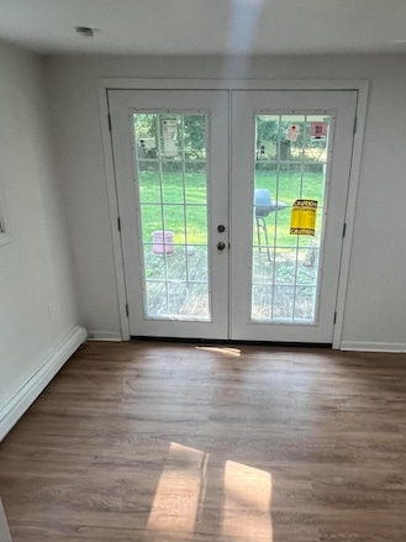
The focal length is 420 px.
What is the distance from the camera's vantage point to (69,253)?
3.48 m

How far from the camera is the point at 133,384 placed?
9.77 ft

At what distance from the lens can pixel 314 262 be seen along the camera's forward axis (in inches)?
127

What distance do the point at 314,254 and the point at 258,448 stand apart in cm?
155

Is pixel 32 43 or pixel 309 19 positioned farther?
pixel 32 43

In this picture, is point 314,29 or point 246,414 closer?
point 314,29

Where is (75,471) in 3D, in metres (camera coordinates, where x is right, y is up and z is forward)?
(-0.67, -1.08, 2.22)

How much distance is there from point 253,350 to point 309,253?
0.91 meters

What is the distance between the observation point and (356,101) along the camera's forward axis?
286 centimetres

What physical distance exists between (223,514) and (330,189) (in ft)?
7.31

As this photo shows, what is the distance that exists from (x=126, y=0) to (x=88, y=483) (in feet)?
7.16

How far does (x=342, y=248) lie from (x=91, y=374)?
2101 mm

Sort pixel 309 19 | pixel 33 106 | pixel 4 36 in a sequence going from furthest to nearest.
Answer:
pixel 33 106 → pixel 4 36 → pixel 309 19

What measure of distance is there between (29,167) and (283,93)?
1.77m

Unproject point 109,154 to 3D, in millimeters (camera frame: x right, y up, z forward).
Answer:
(-664, 823, 3231)

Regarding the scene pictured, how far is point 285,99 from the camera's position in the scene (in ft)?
9.62

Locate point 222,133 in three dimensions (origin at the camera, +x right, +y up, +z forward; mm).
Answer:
(158, 939, 3045)

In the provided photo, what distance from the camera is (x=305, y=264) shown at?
325 centimetres

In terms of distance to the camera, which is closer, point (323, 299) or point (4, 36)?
point (4, 36)

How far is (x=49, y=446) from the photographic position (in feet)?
7.92

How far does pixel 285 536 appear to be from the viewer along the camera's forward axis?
69.6 inches

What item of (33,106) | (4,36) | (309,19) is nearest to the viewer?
(309,19)

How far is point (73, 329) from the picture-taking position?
3.52 meters
